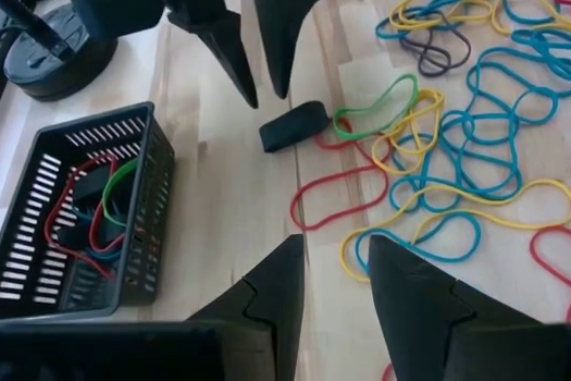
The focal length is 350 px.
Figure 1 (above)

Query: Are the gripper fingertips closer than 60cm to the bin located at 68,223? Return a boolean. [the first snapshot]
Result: True
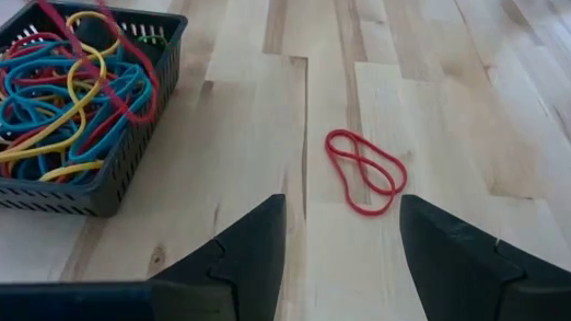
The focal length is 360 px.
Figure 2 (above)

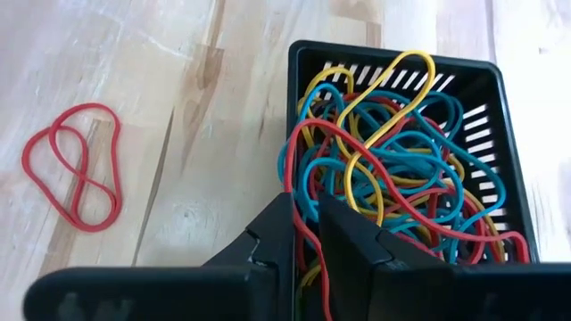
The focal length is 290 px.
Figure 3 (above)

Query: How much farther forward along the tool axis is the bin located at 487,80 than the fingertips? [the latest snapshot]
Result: 6.3cm
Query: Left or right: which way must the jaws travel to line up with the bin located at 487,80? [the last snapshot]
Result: Right
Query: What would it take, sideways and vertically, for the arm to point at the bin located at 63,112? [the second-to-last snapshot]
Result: 14.9cm left and 0.7cm up
